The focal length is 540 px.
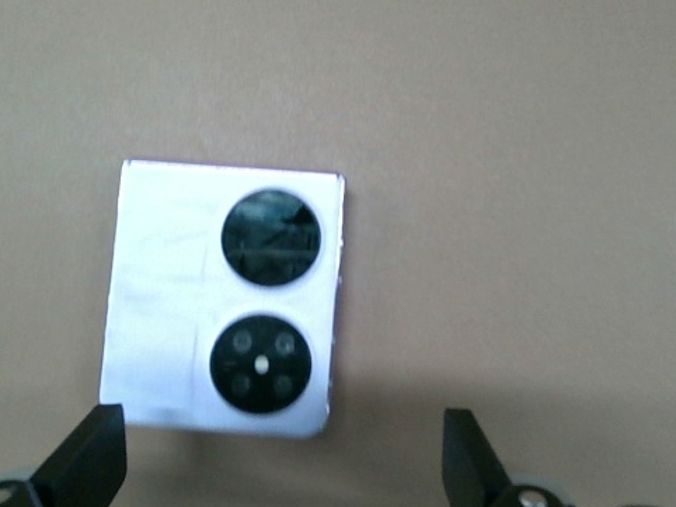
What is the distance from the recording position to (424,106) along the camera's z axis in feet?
0.648

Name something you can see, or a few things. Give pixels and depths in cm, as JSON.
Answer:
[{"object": "white phone", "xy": [223, 295], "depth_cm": 17.7}]

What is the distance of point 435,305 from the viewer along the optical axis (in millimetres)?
194

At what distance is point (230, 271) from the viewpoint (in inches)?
6.98

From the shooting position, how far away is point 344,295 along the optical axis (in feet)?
0.638

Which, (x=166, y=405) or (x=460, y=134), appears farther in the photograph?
(x=460, y=134)

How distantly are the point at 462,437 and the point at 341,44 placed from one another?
0.465 feet

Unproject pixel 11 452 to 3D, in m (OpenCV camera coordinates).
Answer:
(-0.115, 0.070, 0.190)

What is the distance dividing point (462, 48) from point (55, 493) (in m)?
0.185

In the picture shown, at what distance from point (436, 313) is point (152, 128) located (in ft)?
0.406

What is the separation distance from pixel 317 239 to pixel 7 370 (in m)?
0.121

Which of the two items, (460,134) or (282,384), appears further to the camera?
(460,134)

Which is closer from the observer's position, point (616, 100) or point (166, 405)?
point (166, 405)

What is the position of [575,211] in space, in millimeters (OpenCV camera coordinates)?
(85, -15, 196)

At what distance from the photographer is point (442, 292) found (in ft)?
0.637

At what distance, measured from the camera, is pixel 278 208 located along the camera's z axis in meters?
0.177

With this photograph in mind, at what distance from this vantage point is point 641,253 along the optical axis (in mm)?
195

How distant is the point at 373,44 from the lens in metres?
0.199
